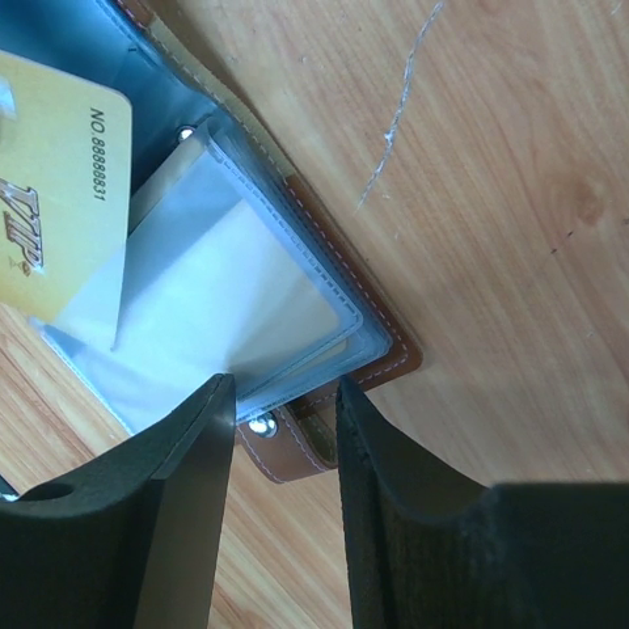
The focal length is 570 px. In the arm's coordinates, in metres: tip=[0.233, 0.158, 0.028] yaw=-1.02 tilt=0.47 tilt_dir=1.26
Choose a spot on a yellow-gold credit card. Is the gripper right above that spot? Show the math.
Yellow-gold credit card: pixel (25, 193)
Going straight down, the gripper lands at: (282, 385)
Gap right in the image ≈ -0.055 m
Gap up in the image ≈ 0.052 m
Image right, in the arm's axes = (cos(yaw), sin(yaw)) = (cos(-1.02), sin(-1.02)) = (0.523, -0.852)
Image up, in the arm's axes = (-sin(yaw), cos(yaw)) = (0.852, 0.523)
Move = gap right * image right + gap up * image up = -0.055 * (0.523, -0.852) + 0.052 * (0.852, 0.523) = (0.016, 0.074) m
Goal = tip + move = (0.233, 0.158) + (0.016, 0.074) = (0.249, 0.232) m
Length of the move = sqrt(0.016^2 + 0.074^2) = 0.076 m
Lined up (within 0.02 m)? 0.076 >= 0.02, so no
